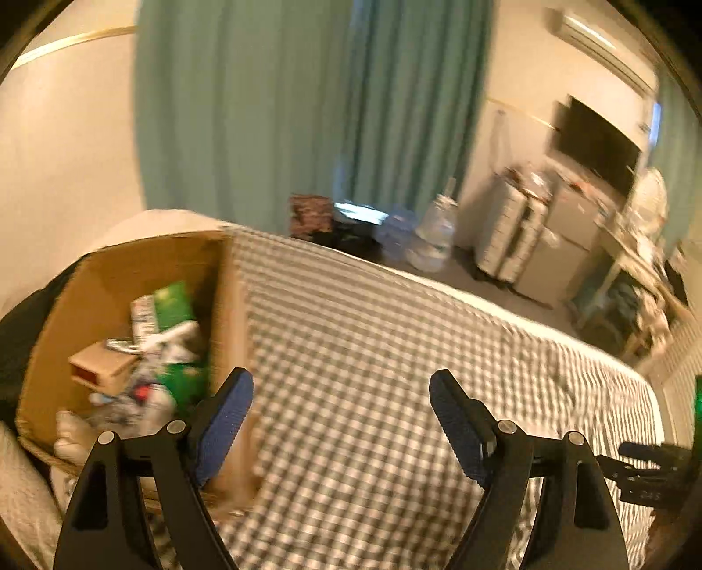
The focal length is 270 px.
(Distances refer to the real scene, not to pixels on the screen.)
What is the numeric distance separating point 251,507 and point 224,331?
184 millimetres

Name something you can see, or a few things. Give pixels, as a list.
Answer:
- cardboard box (101,281)

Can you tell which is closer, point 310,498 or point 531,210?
point 310,498

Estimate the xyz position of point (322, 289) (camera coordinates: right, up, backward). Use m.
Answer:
(-0.028, 0.016, -0.418)

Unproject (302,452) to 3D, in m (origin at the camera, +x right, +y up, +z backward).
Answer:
(-0.040, -0.161, -0.251)

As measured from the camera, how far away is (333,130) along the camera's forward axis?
155.5 cm

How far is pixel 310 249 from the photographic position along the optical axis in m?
0.467

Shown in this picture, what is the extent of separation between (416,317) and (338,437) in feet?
0.691

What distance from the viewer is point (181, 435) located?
65 mm

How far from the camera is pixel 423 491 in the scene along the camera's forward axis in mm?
225

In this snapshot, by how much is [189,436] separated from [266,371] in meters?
0.263

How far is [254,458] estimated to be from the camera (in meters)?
0.240

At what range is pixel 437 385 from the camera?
10.1cm

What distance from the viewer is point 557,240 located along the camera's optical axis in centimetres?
117.1

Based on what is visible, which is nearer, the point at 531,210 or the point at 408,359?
the point at 408,359

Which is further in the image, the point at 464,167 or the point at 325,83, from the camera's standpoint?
the point at 464,167

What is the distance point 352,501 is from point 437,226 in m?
1.381

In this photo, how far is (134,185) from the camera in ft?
1.631
